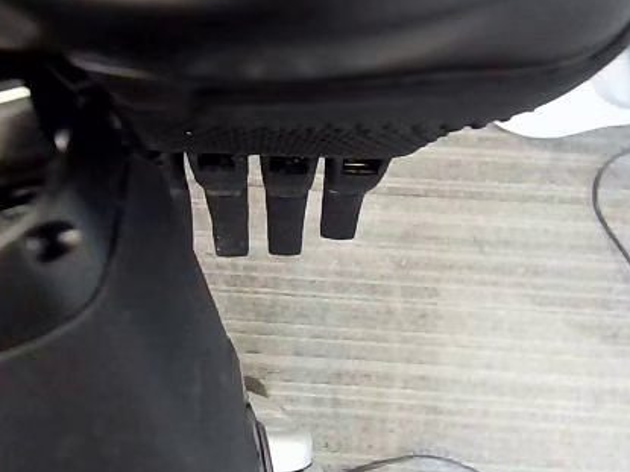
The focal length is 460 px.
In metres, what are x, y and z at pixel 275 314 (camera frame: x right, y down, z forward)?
(-0.059, 0.114, 0.665)

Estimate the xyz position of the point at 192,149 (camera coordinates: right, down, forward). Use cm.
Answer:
(-2.4, -1.7, 8.5)

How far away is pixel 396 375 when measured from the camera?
0.665 metres

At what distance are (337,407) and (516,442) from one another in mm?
246

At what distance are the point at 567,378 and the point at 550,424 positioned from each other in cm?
6.6

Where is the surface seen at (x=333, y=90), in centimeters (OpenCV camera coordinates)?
(0.2, -2.1, 6.4)

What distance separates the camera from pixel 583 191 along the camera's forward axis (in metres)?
0.724

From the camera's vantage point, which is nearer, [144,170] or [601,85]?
[144,170]

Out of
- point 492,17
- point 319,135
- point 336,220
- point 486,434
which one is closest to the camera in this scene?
point 492,17

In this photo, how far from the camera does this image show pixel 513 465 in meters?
0.660

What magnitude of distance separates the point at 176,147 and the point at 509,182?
0.709 metres

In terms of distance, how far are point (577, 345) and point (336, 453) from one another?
1.222 feet

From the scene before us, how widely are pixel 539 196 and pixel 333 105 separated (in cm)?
72.9

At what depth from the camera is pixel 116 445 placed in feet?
0.216

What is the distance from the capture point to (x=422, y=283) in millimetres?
684

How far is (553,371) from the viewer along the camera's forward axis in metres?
0.683

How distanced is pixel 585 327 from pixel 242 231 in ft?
2.224

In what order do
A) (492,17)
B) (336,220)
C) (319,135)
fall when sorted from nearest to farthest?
(492,17)
(319,135)
(336,220)

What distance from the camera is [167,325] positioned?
6.9 cm

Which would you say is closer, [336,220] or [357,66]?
[357,66]

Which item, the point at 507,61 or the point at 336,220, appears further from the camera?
the point at 336,220

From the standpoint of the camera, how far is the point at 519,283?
69.7 centimetres

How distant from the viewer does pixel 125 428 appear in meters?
0.065
